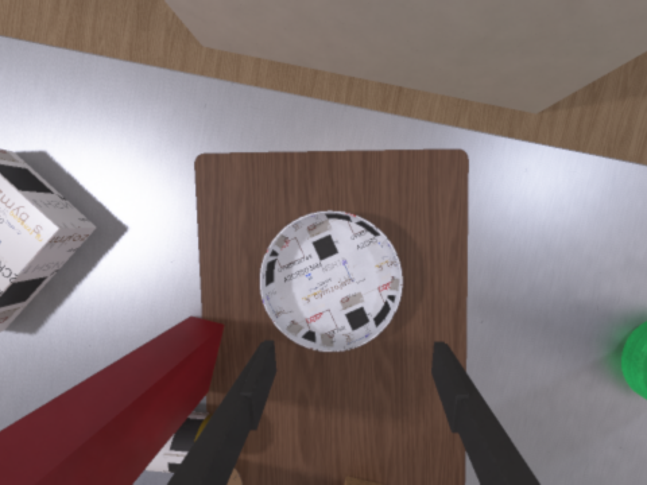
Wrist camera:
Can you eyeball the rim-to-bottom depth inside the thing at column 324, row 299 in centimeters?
2.5

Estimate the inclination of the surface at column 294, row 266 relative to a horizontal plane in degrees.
0

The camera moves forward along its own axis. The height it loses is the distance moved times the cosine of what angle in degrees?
6

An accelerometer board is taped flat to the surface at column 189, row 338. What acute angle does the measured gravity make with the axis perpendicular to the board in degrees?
90

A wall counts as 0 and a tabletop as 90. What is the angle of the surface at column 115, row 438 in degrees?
0

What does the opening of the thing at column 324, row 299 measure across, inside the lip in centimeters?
12.6

